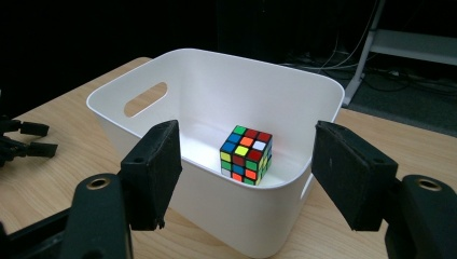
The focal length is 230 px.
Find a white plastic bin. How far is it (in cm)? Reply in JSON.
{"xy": [216, 69], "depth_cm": 35.7}
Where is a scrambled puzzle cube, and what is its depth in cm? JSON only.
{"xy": [246, 154], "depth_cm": 30.5}
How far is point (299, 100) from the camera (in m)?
0.31
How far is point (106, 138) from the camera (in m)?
0.44
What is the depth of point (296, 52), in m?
2.13
